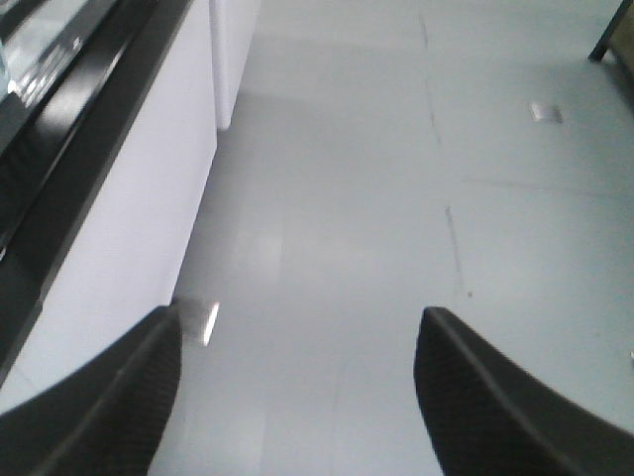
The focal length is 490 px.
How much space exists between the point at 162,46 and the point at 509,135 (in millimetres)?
1565

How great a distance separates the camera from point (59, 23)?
48.7cm

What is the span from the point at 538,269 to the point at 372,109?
832 mm

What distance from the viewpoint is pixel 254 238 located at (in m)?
1.347

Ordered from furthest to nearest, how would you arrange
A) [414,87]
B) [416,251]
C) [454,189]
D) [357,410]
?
[414,87], [454,189], [416,251], [357,410]

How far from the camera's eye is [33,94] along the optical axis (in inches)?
15.86

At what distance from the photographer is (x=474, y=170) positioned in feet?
5.517

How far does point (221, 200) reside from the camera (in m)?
1.421

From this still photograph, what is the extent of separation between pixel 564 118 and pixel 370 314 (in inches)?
50.78

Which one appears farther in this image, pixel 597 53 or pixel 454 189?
pixel 597 53

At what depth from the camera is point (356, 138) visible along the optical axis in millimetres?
1727

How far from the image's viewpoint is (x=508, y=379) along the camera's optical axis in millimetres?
93

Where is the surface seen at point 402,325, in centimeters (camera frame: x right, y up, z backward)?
(24.3, -27.1, -121.5)

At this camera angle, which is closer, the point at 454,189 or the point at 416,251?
the point at 416,251

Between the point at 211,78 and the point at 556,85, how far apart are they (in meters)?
1.716

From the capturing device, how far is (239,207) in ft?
4.642

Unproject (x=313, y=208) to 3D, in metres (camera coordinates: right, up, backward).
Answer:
(0.026, 0.024, -1.452)

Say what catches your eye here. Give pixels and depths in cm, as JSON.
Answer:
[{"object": "white freezer cabinet", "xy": [130, 228], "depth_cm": 65.9}]
